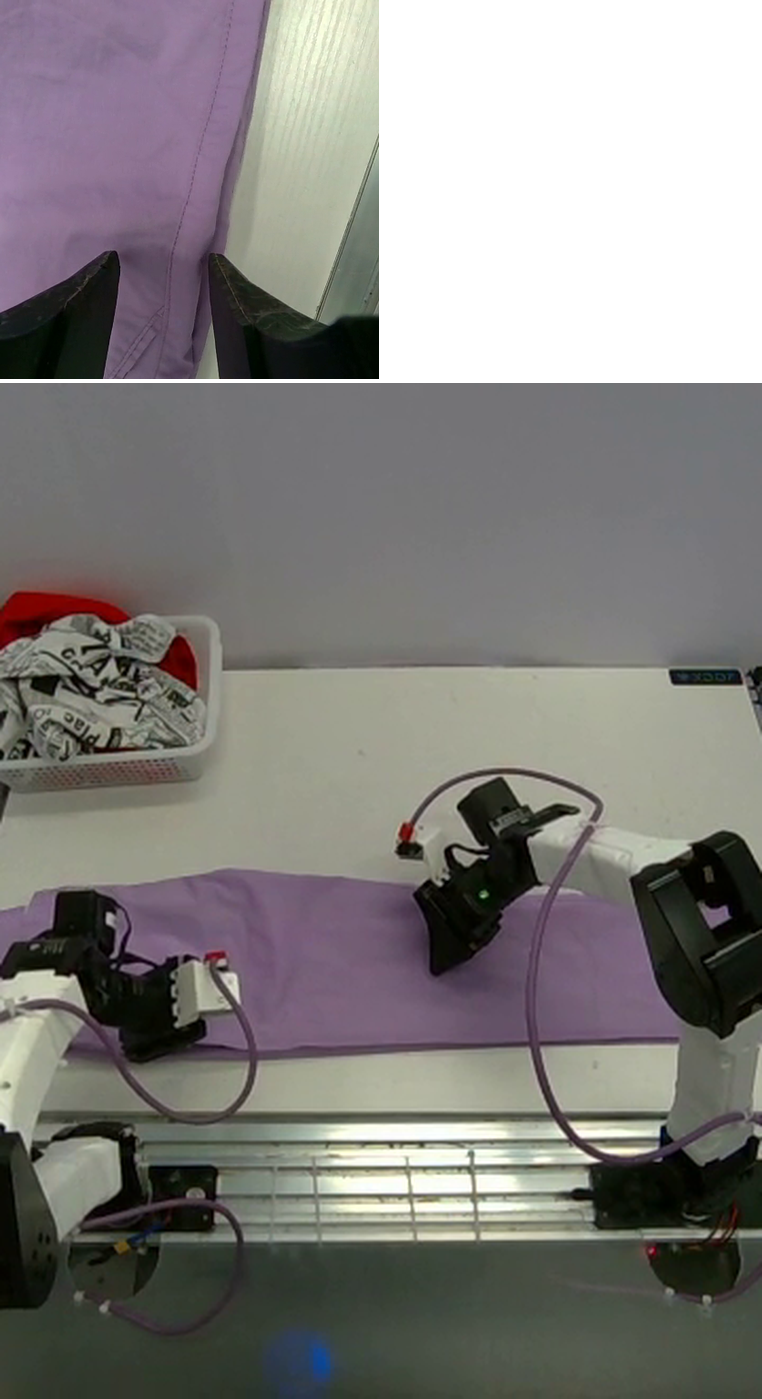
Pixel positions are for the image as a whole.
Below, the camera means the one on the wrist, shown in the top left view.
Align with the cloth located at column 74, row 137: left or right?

Looks like left.

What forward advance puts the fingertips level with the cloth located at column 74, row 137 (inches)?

Approximately 2.0 inches.

